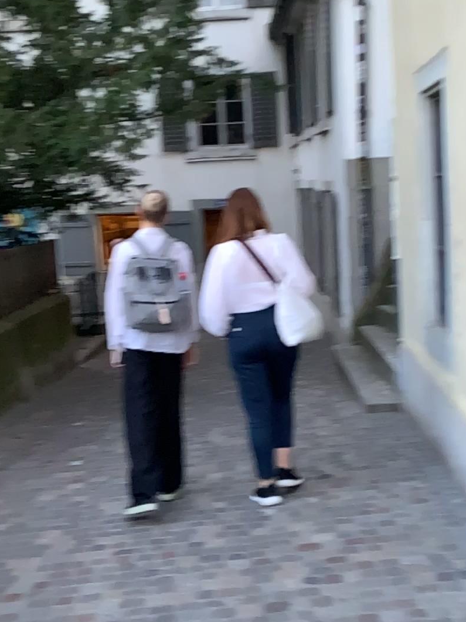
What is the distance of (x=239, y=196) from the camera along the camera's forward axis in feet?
16.1

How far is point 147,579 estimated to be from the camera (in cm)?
405

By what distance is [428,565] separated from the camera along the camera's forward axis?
3828mm

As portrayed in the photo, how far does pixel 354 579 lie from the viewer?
3790mm

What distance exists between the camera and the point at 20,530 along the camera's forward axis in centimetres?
490

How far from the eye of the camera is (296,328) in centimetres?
482

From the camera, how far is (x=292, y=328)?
4802 mm
